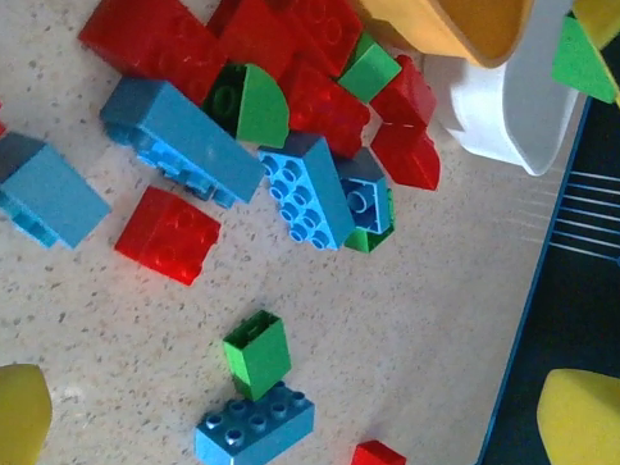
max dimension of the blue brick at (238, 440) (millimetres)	64
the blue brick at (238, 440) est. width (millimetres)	36
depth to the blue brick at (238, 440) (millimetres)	252
